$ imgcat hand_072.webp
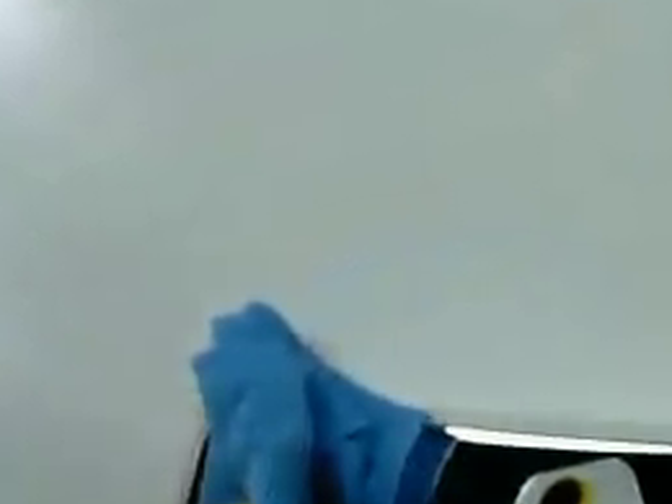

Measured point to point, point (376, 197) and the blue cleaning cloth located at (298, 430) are 3.2 inches apart.
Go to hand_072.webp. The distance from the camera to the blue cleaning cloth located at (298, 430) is 4.2 inches.
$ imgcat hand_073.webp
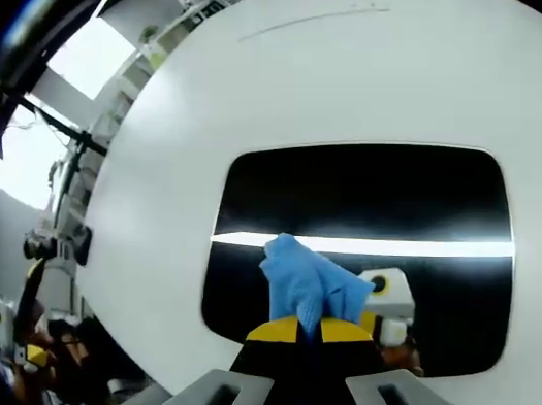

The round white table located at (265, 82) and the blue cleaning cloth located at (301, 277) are 9.1 inches apart.
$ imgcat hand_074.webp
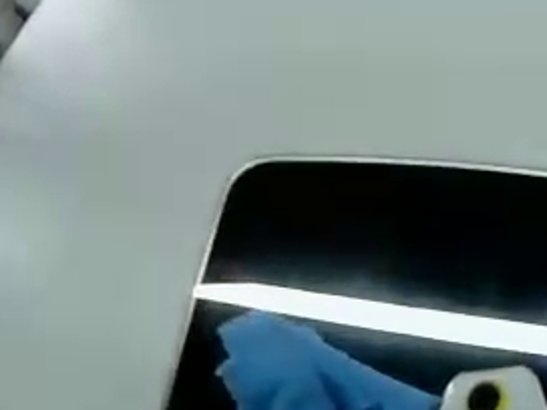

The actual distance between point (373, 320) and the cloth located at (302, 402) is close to 1.6 inches.
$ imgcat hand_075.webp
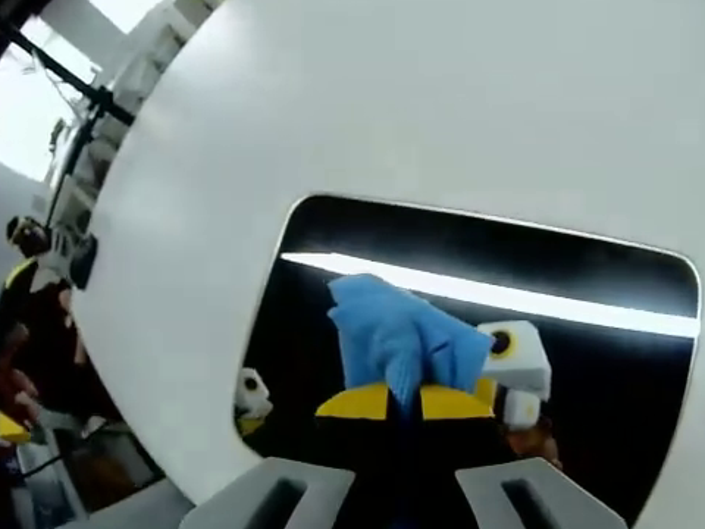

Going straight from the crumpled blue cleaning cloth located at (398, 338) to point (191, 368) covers 7.0 inches.
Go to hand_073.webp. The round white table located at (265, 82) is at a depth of 9.5 inches.
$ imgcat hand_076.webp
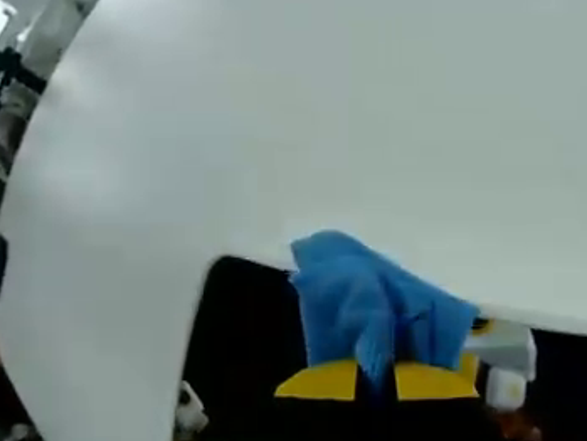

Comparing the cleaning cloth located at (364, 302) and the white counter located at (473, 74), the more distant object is the white counter.
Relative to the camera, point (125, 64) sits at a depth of 12.9 inches.
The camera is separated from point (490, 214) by 5.0 inches.
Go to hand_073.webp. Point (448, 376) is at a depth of 2.6 inches.
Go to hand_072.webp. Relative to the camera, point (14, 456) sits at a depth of 7.3 inches.
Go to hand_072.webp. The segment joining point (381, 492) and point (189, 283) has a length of 4.2 inches.
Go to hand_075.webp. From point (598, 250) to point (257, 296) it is 7.4 inches.
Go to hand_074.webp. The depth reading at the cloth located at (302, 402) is 4.0 inches.
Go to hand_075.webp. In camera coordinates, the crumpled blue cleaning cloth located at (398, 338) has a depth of 4.3 inches.
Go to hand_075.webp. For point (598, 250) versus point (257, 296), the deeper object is point (257, 296).
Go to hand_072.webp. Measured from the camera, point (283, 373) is 4.7 inches away.
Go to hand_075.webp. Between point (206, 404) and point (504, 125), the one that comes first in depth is point (504, 125).
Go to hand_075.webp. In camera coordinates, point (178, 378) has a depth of 8.3 inches.
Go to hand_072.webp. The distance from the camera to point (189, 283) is 7.2 inches.
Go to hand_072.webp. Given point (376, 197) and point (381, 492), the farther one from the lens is point (376, 197).
